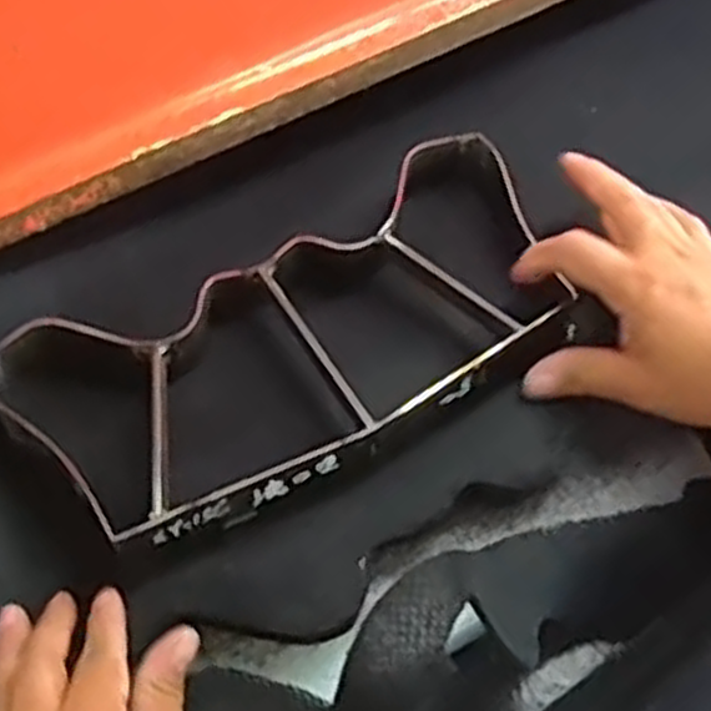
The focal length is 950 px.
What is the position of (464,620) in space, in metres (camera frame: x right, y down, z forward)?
(0.044, 0.108, 0.408)

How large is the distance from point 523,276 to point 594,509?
0.392 feet

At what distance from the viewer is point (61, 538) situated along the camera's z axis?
472 mm

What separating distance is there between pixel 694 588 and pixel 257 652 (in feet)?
0.660

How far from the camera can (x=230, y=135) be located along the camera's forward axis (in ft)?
1.752

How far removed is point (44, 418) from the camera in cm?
48.7

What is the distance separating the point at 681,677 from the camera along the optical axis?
1.463 ft

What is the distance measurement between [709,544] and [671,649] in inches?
2.00

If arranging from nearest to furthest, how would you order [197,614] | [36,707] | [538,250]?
1. [36,707]
2. [197,614]
3. [538,250]

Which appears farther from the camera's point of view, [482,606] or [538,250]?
[538,250]

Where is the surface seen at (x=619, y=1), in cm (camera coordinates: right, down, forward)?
(22.3, -30.0, 80.8)

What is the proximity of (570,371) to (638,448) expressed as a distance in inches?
2.13

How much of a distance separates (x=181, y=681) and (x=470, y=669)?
124 mm

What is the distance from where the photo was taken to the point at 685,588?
18.09 inches

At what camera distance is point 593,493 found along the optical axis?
489 millimetres

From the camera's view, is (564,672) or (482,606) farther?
(564,672)

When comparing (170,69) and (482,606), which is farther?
(170,69)

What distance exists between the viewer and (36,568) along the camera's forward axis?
1.509ft

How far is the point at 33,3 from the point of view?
43.0 cm

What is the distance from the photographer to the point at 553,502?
486 millimetres

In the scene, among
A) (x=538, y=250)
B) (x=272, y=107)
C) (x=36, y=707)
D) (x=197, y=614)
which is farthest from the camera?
(x=272, y=107)

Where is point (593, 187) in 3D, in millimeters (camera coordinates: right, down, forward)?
(121, -86, 493)

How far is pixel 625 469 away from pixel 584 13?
0.488 m
